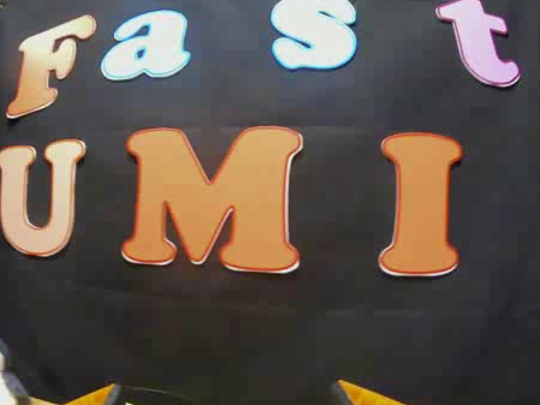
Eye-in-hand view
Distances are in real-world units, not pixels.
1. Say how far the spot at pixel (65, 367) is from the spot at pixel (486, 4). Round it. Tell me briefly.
Roughly 142cm in a straight line.
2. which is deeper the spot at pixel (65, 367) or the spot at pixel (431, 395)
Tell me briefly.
The spot at pixel (65, 367), I'd say.
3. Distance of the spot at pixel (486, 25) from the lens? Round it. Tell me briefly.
Close to 73cm.
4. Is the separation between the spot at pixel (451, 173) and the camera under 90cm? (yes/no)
yes
